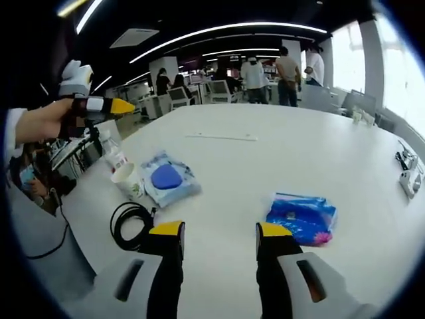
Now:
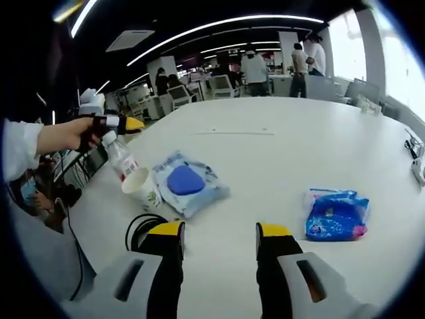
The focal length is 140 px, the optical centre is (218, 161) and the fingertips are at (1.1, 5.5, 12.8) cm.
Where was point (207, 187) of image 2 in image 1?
[183, 184]
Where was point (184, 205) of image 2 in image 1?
[161, 197]
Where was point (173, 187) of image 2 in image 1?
[156, 182]
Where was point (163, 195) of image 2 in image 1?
[146, 188]
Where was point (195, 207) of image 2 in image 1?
[170, 200]
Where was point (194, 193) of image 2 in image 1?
[171, 188]
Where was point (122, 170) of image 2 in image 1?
[113, 164]
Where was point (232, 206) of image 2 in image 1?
[203, 202]
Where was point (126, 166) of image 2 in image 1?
[117, 160]
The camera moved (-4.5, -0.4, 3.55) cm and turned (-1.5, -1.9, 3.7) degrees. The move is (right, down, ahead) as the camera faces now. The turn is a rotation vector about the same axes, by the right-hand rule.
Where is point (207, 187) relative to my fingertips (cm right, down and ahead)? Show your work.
Match in image 1: (183, 184)
Lens distortion: small
Without the rotation = (183, 184) rotated by (1.5, 1.9, -3.7) degrees = (189, 182)
Shift in x = 189 - 207 = -18 px
Pixels from centre = 189 - 218 = -29 px
Depth = (focal length * move right - pixels from centre * move ahead) / shift = (140 * (-4.5) - (-29) * 3.55) / (-18) = (-630 - (-102.95)) / (-18) = -527.05 / (-18) = 29.3 cm
Right of the camera = (x - centre x) * depth / focal length = (207 - 218) * 29.3 / 140 = -2.3 cm
Down from the camera = (y - centre y) * depth / focal length = (187 - 161) * 29.3 / 140 = 5.4 cm
Offset = (right, down, depth) - fingertips = (-2.3, 5.4, 29.3) - (1.1, 5.5, 12.8) = (-3.4, -0.1, 16.5) cm
Between the fingers? no
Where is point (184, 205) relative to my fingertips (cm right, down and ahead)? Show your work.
Match in image 1: (161, 197)
Lens distortion: too large to triangulate
Depth: about 25.4 cm
Right of the camera: about -6.6 cm
Down from the camera: about 8.5 cm
Offset = (right, down, depth) - fingertips = (-6.6, 8.5, 25.4) - (1.1, 5.5, 12.8) = (-7.7, 3.0, 12.6) cm
Between the fingers? no
